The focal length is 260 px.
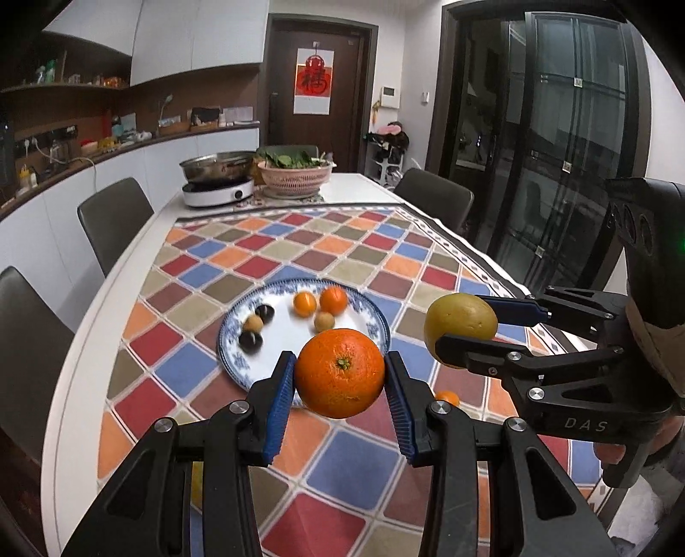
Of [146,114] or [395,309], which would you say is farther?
[146,114]

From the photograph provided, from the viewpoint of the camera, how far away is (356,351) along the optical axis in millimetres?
104

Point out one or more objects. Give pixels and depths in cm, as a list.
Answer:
- blue-and-white plate (230, 339): 30.4 cm
- hotpot cooker (216, 184): 69.1 cm
- pink basket (296, 173): 70.4 cm

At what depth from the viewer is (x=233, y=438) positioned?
0.203 ft

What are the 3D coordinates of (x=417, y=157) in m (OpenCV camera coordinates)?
(0.635, -1.095, 1.895)

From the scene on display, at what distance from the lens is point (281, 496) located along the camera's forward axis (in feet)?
0.570

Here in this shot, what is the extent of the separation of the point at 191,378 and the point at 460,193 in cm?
84.8

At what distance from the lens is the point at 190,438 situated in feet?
0.203

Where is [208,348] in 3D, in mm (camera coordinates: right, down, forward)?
(-167, 73, 300)

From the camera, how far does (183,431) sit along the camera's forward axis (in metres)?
0.064

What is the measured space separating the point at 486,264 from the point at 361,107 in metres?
2.144

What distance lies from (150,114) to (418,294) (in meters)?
2.330

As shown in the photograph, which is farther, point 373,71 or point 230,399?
point 373,71

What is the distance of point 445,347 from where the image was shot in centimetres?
13.3

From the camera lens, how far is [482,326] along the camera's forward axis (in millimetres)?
136

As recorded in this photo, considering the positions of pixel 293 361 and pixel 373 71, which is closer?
pixel 293 361

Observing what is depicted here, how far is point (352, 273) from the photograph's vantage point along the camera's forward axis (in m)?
0.465

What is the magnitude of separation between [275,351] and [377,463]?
0.176 m
